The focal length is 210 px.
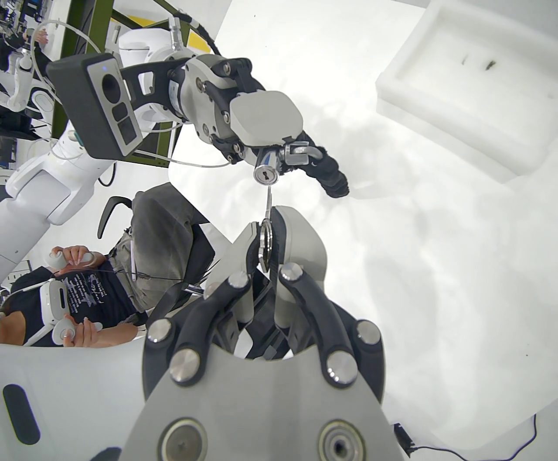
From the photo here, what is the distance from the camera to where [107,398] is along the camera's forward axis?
0.251m

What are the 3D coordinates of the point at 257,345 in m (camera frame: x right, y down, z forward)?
(-0.061, 0.489, 0.828)

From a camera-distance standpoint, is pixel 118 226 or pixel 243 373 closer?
pixel 243 373

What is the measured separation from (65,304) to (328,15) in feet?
3.487

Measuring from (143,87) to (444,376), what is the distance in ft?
2.011

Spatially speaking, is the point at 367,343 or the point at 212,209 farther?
the point at 212,209

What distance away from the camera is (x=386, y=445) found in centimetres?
4.3

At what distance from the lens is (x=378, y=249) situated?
0.385 meters

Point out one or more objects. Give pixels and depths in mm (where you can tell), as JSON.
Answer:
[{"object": "ring", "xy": [261, 243]}, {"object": "keyhole", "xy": [265, 175], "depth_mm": 151}, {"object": "key", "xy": [268, 199]}]

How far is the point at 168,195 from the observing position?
2.252 ft

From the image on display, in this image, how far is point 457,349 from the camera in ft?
1.068

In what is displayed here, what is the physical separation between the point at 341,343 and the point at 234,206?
0.510 meters

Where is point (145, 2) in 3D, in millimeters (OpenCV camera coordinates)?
(-1120, -1959, 1653)

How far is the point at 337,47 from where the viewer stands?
396 mm

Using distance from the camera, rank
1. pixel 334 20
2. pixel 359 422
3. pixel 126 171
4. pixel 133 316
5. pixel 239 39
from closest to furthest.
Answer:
pixel 359 422 → pixel 334 20 → pixel 239 39 → pixel 133 316 → pixel 126 171

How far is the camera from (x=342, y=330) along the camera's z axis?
0.220 ft

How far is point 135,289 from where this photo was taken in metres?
0.792

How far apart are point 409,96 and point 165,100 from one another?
0.350 metres
